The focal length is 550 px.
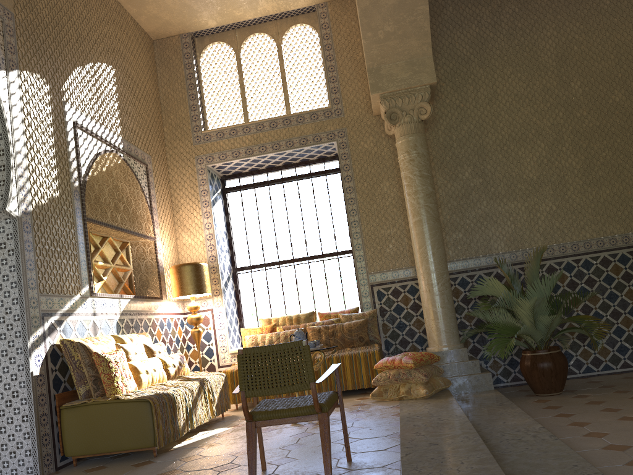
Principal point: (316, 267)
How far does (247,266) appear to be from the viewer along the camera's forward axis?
40.4 feet

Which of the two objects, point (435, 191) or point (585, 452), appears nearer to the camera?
point (585, 452)

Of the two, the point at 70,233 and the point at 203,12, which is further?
the point at 203,12

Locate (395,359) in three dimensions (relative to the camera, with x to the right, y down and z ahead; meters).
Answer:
(1.24, 1.42, 8.53)

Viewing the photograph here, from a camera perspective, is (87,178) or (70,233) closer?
(70,233)

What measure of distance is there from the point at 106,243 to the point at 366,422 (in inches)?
209

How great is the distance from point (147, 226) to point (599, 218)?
8.56 m

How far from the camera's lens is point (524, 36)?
35.7ft

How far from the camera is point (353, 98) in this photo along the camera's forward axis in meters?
11.3

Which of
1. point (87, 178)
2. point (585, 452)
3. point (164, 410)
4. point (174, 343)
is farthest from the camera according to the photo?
point (174, 343)

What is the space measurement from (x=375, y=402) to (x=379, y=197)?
14.4ft

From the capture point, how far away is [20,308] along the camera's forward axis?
6509 millimetres

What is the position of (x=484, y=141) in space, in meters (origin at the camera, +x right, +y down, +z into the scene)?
(3.32, -2.50, 10.83)

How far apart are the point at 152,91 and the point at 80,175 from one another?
412 cm

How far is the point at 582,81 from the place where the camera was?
10641mm

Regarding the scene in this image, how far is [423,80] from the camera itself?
9.98m

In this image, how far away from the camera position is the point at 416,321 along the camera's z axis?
10747mm

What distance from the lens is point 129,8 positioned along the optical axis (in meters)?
10.8

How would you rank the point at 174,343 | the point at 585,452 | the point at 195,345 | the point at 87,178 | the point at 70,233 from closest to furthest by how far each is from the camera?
the point at 585,452, the point at 70,233, the point at 87,178, the point at 174,343, the point at 195,345

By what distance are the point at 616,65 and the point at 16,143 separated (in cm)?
1052

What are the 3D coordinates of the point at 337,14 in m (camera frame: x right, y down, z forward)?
(0.45, -5.32, 11.49)

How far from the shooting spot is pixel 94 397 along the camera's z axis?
687cm

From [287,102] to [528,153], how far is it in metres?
5.05
